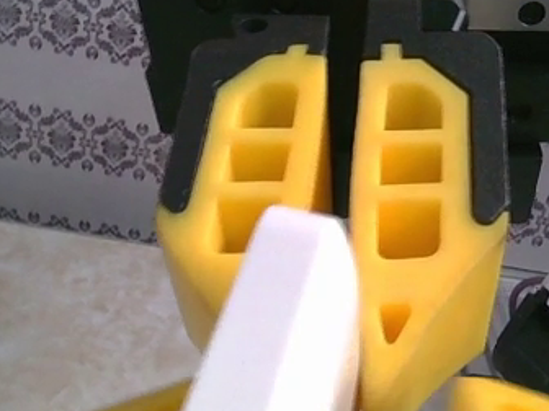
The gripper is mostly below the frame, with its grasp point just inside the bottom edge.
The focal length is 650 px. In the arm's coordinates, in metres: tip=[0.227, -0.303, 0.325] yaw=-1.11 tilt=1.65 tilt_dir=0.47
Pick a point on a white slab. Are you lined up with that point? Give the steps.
White slab: at (280, 364)
Spot straight below the gripper: (347, 407)
Error right in the image ≈ -0.011 m
Error up in the image ≈ -0.021 m, after correcting for the viewing angle (in raw pixels, the point is above the landing spot)
Image right, in the arm's axes = (cos(yaw), sin(yaw)) = (cos(-1.11), sin(-1.11)) = (0.445, -0.896)
Image up, in the arm's axes = (-sin(yaw), cos(yaw)) = (0.896, 0.445)
Move = error right * image right + error up * image up = -0.011 * (0.445, -0.896) + (-0.021) * (0.896, 0.445) = (-0.024, 0.001) m
Target = tip + move = (0.227, -0.303) + (-0.024, 0.001) = (0.203, -0.302) m
Distance to move = sqrt((-0.024)^2 + 0.001^2) = 0.024 m
Lined up (within 0.02 m)? 0.024 >= 0.02, so no
